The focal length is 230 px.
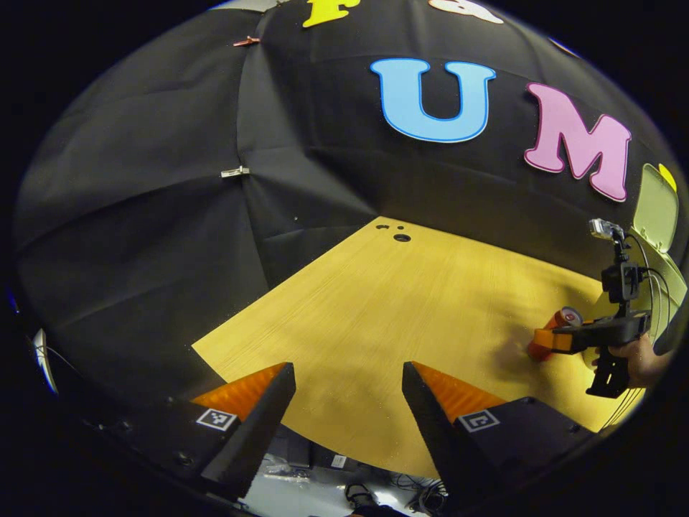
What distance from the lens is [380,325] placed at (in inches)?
15.12

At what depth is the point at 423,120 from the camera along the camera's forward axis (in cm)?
50.2

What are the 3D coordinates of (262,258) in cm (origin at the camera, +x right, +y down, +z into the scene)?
(-30.3, 0.0, 81.1)

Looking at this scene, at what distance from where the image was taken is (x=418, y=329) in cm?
37.6

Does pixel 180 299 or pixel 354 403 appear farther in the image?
pixel 180 299

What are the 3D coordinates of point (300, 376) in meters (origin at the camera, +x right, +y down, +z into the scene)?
(-0.063, 0.190, 0.284)

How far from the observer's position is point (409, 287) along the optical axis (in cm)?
48.5

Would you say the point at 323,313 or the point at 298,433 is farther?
the point at 323,313

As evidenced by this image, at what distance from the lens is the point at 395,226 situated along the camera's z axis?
2.627ft

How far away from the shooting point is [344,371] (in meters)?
0.30

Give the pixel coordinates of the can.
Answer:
(565, 317)

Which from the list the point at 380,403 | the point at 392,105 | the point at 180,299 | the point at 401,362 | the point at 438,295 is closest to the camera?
the point at 380,403

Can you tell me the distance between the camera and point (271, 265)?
33.35 inches

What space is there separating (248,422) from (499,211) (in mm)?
745

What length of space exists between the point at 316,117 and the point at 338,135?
0.370 feet

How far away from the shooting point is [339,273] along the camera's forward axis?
532mm

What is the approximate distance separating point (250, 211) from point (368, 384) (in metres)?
0.69

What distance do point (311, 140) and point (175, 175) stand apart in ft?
1.56

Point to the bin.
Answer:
(671, 276)
